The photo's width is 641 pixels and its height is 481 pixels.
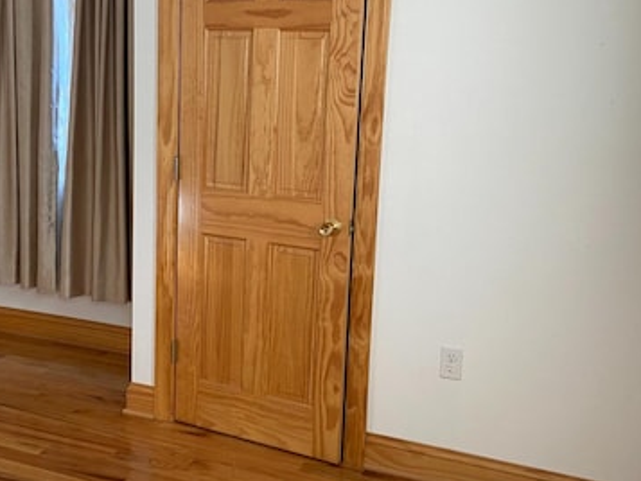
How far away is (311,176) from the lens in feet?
9.90

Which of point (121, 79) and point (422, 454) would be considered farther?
point (121, 79)

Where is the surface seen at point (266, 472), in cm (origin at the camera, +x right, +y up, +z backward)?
(-21, -88, -303)

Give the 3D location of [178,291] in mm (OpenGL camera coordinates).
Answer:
(-591, -213, -3274)

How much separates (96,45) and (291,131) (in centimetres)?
130

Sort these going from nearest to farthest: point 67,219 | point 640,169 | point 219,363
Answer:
1. point 640,169
2. point 219,363
3. point 67,219

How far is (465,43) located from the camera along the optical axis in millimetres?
2792

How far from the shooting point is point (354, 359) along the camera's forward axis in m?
3.09

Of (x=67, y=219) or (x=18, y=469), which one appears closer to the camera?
(x=18, y=469)

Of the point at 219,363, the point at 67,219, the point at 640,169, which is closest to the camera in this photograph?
the point at 640,169

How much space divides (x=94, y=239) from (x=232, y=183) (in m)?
1.12

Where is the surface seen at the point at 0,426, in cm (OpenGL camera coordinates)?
(-133, -78, -321)

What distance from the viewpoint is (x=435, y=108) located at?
286 centimetres

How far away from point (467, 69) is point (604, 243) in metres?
0.74

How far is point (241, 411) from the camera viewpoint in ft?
10.7

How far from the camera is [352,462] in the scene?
10.3ft

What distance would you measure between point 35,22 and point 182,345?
1836 mm

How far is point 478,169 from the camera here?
2849mm

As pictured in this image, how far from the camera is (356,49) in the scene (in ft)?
9.46

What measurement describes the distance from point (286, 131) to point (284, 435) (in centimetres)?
120

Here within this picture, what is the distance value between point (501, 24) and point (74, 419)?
7.56 feet

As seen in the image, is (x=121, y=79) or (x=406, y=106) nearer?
(x=406, y=106)

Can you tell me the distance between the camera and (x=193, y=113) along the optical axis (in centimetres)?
312
